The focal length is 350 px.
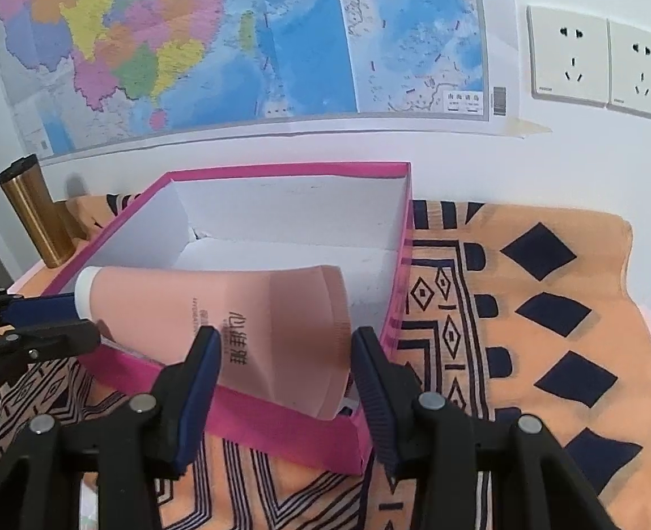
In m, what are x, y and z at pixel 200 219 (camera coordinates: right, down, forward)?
(-0.156, -0.056, 0.416)

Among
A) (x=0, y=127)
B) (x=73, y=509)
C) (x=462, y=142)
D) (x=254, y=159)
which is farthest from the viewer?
(x=0, y=127)

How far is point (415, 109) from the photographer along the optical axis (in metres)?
0.301

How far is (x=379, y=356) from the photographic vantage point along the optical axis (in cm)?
10.0

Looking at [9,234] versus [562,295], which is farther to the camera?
[9,234]

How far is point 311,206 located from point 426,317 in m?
0.160

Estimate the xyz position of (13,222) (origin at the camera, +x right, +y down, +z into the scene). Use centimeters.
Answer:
(-104.1, -13.6, 82.3)

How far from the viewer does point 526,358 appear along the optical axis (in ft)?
0.829

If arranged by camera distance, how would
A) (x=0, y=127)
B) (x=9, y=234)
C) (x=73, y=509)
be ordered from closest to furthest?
(x=73, y=509)
(x=0, y=127)
(x=9, y=234)

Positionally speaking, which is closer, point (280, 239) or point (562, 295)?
point (562, 295)

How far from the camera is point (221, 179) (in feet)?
1.205

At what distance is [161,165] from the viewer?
44.7 cm

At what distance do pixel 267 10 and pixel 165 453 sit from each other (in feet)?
1.177

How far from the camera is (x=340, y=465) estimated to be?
195mm

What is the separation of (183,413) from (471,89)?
324 millimetres

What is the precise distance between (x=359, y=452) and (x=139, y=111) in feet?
1.537

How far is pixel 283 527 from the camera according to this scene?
7.11 inches

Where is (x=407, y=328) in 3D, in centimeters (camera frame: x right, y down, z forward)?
(7.3, 5.6, 30.2)

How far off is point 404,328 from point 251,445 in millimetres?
162

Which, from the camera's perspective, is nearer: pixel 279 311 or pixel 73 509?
pixel 73 509

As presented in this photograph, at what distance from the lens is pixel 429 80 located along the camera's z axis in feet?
0.913

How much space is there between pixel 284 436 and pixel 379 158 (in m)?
0.274

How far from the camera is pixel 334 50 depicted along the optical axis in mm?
286
